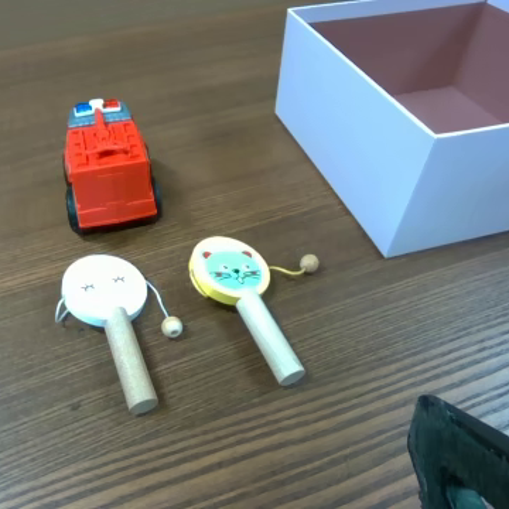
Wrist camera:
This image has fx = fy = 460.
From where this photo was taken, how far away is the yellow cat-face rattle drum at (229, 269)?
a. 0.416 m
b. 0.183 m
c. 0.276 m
c
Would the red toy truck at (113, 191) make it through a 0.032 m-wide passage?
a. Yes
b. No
b
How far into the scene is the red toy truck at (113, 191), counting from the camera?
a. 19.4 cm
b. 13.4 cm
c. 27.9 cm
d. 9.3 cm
c
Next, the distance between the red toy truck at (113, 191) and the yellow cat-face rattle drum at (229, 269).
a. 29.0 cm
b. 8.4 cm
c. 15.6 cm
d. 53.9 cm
b
